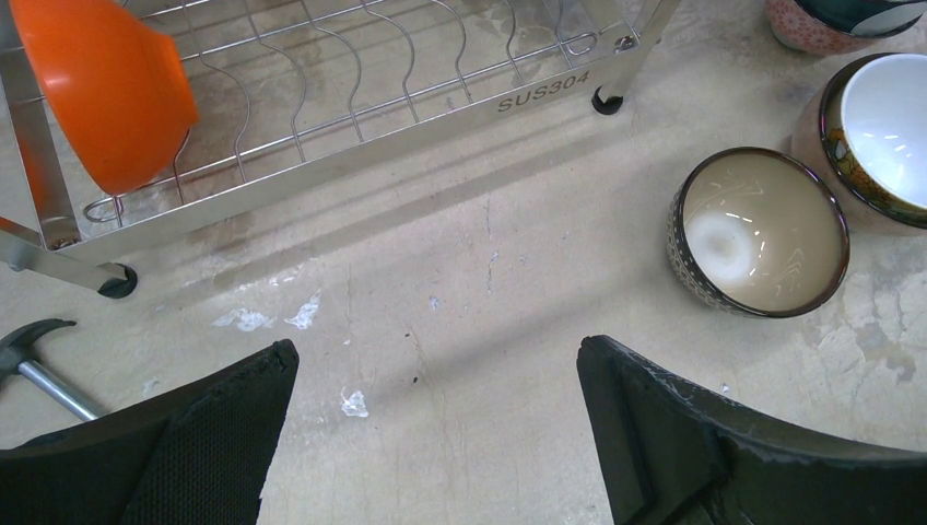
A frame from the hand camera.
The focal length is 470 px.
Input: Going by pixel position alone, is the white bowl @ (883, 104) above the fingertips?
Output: Yes.
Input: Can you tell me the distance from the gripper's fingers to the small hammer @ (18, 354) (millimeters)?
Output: Roughly 307 millimeters.
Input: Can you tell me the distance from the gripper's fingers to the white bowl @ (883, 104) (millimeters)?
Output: Roughly 378 millimeters.
